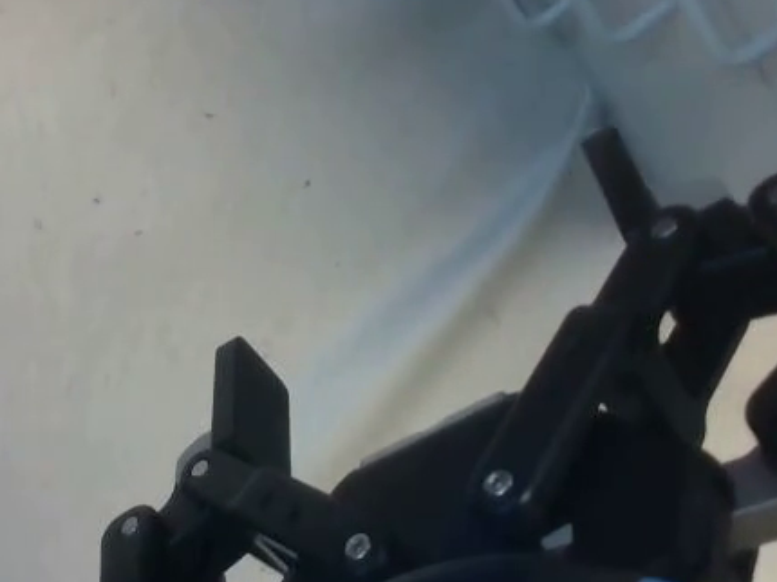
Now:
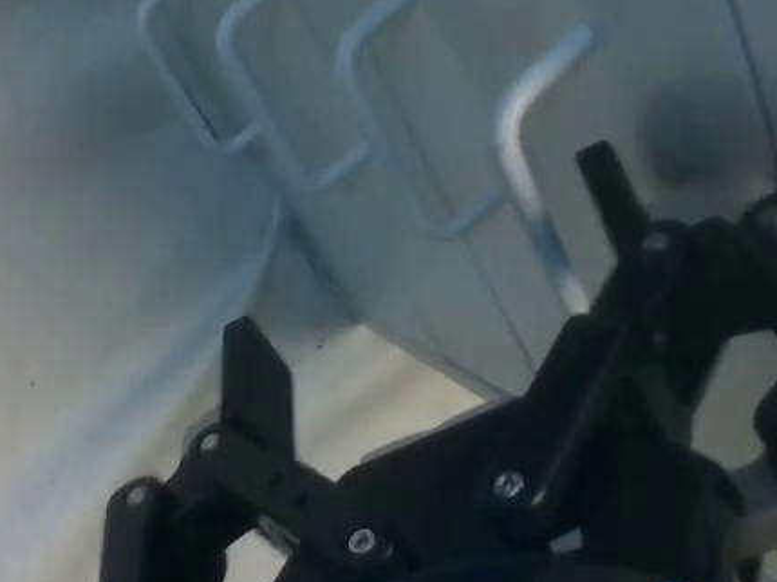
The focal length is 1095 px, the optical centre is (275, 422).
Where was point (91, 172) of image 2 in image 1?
[404, 61]
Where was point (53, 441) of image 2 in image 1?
[356, 320]
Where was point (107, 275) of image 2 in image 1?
[414, 162]
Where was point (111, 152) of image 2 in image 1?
[424, 41]
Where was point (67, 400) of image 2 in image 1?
[371, 281]
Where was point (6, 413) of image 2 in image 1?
[315, 290]
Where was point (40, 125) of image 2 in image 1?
[360, 17]
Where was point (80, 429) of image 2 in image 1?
[381, 310]
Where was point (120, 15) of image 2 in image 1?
out of view
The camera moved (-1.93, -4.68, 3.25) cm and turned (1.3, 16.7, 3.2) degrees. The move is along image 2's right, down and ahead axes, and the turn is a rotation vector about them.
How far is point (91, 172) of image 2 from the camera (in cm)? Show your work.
Same point in image 1: (404, 61)
Lens distortion: small
Without the rotation = (404, 61) rotated by (-1.3, -16.7, -3.2) degrees = (63, 87)
Shift in y = 87 - 172 = -85 px
Pixels from centre = 87 - 422 = -335 px
Depth = (focal length * move down - pixels from centre * move ahead) / shift = (1095 * (-4.68) - (-335) * 3.25) / (-85) = (-5124.6 - (-1088.75)) / (-85) = -4035.85 / (-85) = 47.5 cm
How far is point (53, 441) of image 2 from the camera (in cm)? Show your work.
Same point in image 1: (356, 320)
Lens distortion: small
Without the rotation = (356, 320) rotated by (-1.3, -16.7, -3.2) degrees = (28, 348)
Shift in y = 348 - 441 = -93 px
Pixels from centre = 348 - 422 = -74 px
Depth = (focal length * move down - pixels from centre * move ahead) / shift = (1095 * (-4.68) - (-74) * 3.25) / (-93) = (-5124.6 - (-240.5)) / (-93) = -4884.1 / (-93) = 52.5 cm
